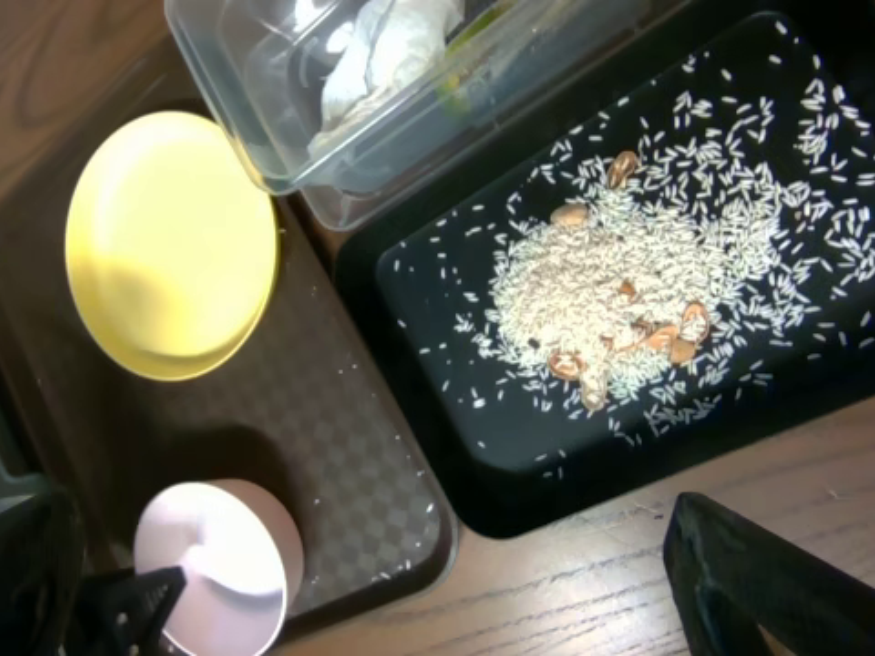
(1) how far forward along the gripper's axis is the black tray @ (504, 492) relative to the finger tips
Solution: 20.5cm
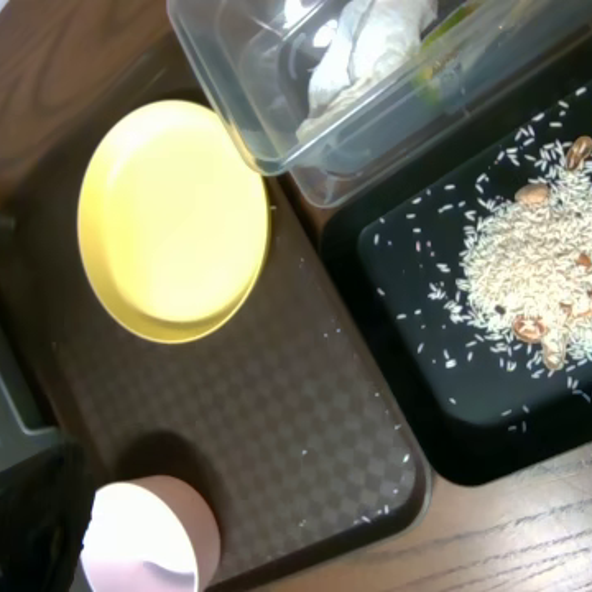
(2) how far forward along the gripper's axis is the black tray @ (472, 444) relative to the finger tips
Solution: 20.5cm
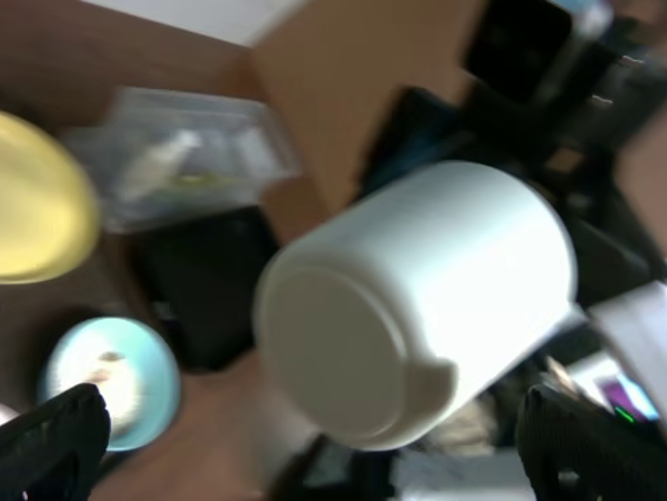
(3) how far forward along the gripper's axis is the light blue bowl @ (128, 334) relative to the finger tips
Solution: 30.4cm
